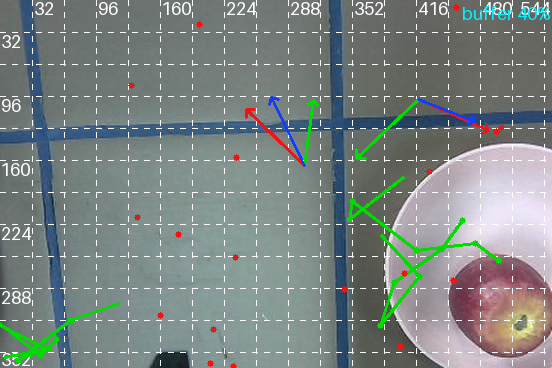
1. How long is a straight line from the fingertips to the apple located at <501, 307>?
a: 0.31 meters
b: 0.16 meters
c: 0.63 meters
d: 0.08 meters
a
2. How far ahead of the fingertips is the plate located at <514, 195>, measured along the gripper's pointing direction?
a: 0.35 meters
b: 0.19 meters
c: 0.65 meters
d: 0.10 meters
a
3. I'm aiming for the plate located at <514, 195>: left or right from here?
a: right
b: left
a
